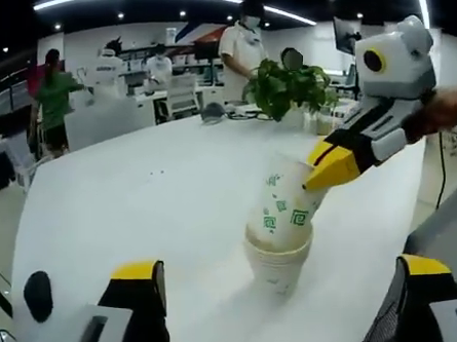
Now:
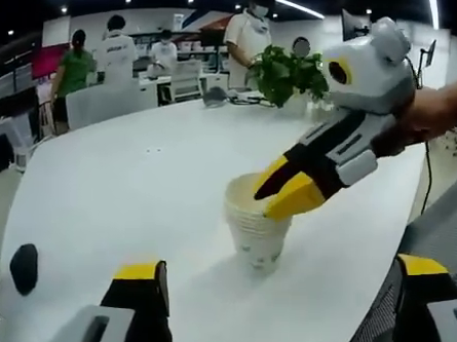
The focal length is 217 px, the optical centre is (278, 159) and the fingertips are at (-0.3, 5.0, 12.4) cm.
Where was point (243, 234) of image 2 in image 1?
[261, 257]
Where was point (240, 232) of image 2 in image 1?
[257, 255]
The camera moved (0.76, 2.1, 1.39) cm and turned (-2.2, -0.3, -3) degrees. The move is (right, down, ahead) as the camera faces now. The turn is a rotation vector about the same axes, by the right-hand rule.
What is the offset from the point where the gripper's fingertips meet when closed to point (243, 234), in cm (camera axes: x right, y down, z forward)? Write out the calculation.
In image 1: (261, 257)
Lens distortion: too large to triangulate
Depth ≈ 20.1 cm
Right of the camera ≈ -3.3 cm
Down from the camera ≈ 7.3 cm
Offset = (right, down, depth) - fingertips = (-3.3, 7.3, 20.1) - (-0.3, 5.0, 12.4) = (-3.0, 2.3, 7.7) cm
Between the fingers? no
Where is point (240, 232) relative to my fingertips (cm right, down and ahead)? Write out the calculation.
In image 1: (257, 255)
Lens distortion: too large to triangulate
Depth ≈ 20.1 cm
Right of the camera ≈ -3.6 cm
Down from the camera ≈ 7.1 cm
Offset = (right, down, depth) - fingertips = (-3.6, 7.1, 20.1) - (-0.3, 5.0, 12.4) = (-3.3, 2.1, 7.7) cm
Between the fingers? no
